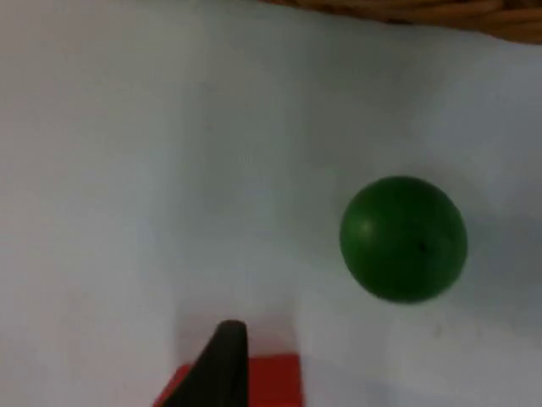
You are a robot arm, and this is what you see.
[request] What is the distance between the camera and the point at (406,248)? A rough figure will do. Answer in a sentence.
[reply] Seen from the camera, the point at (406,248) lies at a depth of 17 centimetres.
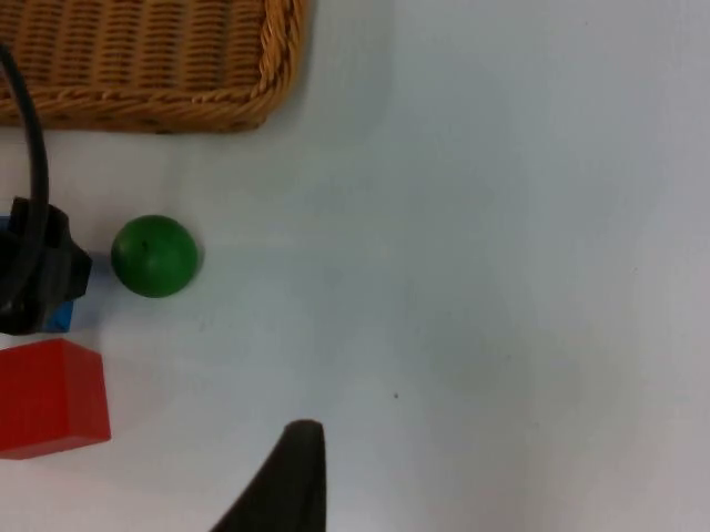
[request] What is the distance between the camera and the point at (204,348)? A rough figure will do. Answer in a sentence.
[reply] Seen from the camera, the point at (204,348) lies at a depth of 37 centimetres.
